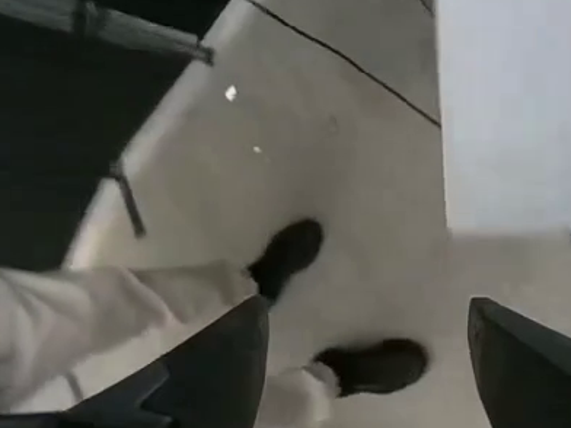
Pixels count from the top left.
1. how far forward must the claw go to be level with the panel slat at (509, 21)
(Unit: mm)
~61 mm
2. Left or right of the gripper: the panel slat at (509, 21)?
right
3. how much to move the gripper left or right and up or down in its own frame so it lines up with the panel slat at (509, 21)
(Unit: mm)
42 mm right, 69 mm up
